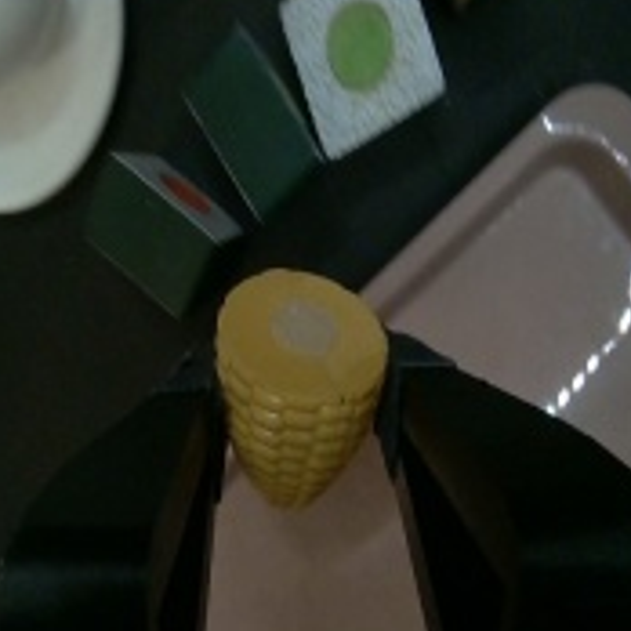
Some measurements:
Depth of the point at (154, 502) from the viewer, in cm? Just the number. 8.0
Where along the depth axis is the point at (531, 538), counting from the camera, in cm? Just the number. 7.5
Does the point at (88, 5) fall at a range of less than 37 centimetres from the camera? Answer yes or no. yes
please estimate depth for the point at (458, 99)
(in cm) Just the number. 19.4
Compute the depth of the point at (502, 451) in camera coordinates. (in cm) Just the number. 8.8
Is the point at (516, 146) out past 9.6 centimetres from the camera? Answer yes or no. yes
